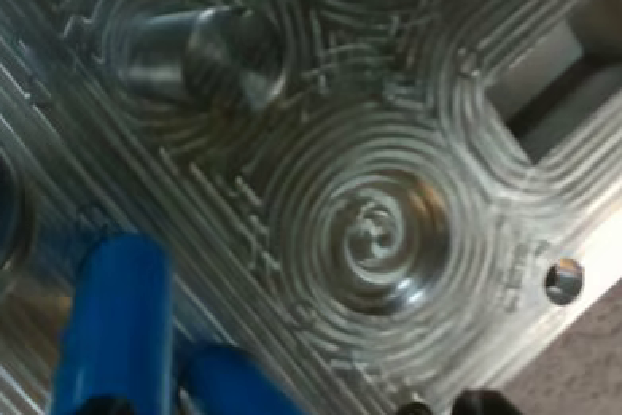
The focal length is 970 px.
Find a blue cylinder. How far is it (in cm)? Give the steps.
Pixel: (118, 336)
Edge pixels: (58, 370), (171, 370)
Apparent span = 171 - 58 = 113 px
True span ~ 1.8 cm
Depth = focal length * true span / apparent span = 970 * 1.8 / 113 = 15.5 cm
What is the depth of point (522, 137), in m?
0.21
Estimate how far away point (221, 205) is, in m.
0.19
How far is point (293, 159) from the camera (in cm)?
19.4
